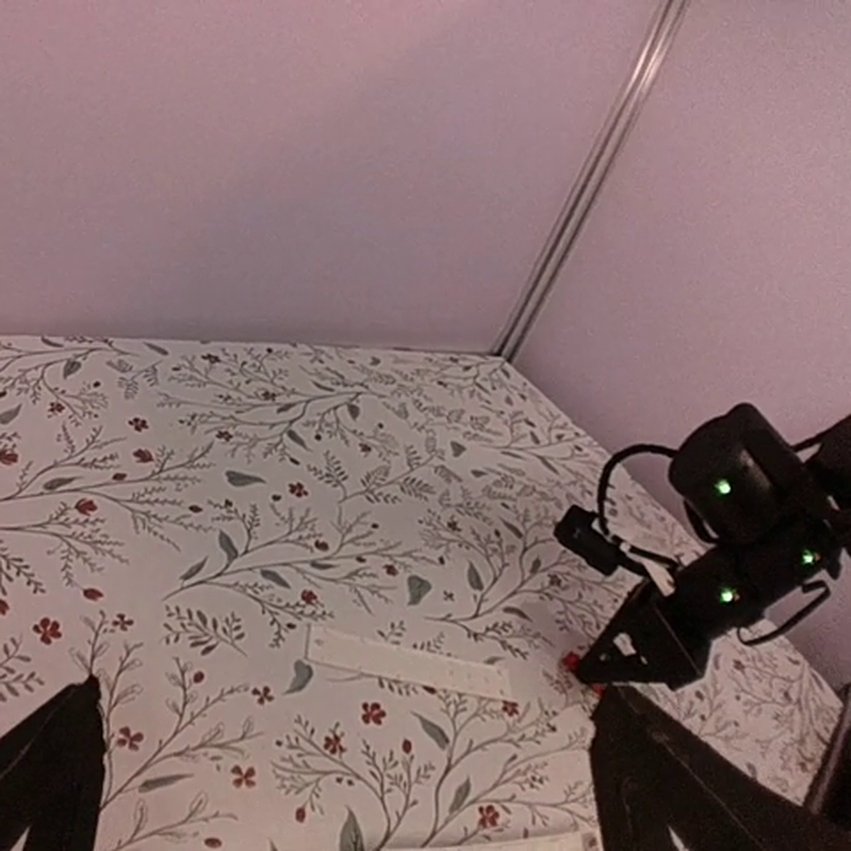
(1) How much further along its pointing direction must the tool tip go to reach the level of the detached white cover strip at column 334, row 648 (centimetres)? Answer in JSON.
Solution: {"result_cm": 20.7}
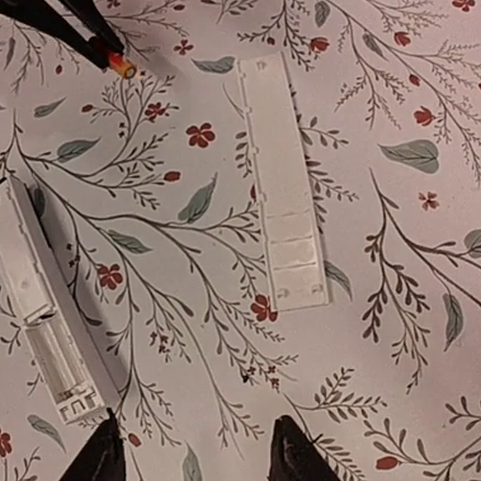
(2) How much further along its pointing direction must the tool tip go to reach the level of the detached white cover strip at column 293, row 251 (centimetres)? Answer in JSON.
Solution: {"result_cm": 12.2}
